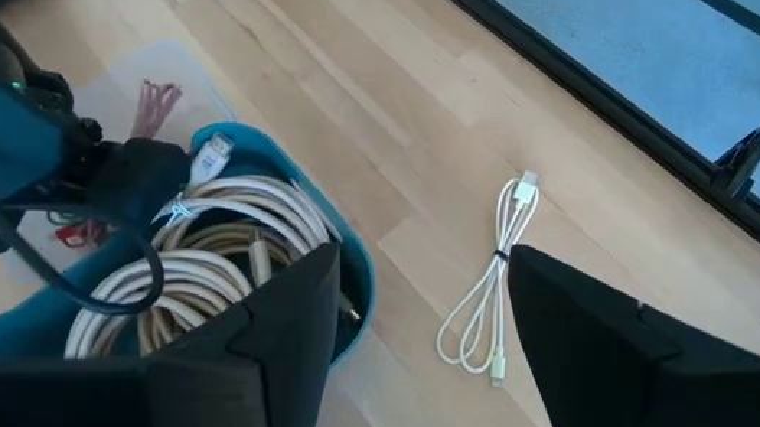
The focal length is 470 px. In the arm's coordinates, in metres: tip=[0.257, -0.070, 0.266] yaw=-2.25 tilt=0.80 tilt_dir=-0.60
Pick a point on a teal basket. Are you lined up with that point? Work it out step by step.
Teal basket: pixel (26, 332)
Spot straight below the gripper: (427, 361)
Offset right in the image: about -0.288 m
Offset up in the image: about 0.017 m
Image right, in the arm's axes = (cos(yaw), sin(yaw)) = (cos(-2.25), sin(-2.25)) = (-0.628, -0.778)
Image up, in the arm's axes = (-sin(yaw), cos(yaw)) = (0.778, -0.628)
Move = offset right * image right + offset up * image up = -0.288 * (-0.628, -0.778) + 0.017 * (0.778, -0.628) = (0.194, 0.213) m
Target = tip + move = (0.257, -0.070) + (0.194, 0.213) = (0.451, 0.143) m
Length of the move = sqrt(0.194^2 + 0.213^2) = 0.288 m
Lined up (within 0.02 m)? 0.288 >= 0.02, so no
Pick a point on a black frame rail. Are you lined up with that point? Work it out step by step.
Black frame rail: pixel (718, 179)
Spot straight below the gripper: (427, 361)
Offset right in the image: about 0.249 m
Offset up in the image: about 0.139 m
Image right, in the arm's axes = (cos(yaw), sin(yaw)) = (cos(-2.25), sin(-2.25)) = (-0.628, -0.778)
Image up, in the arm's axes = (-sin(yaw), cos(yaw)) = (0.778, -0.628)
Move = offset right * image right + offset up * image up = 0.249 * (-0.628, -0.778) + 0.139 * (0.778, -0.628) = (-0.048, -0.281) m
Target = tip + move = (0.257, -0.070) + (-0.048, -0.281) = (0.209, -0.351) m
Length of the move = sqrt((-0.048)^2 + (-0.281)^2) = 0.285 m
Lined up (within 0.02 m)? 0.285 >= 0.02, so no
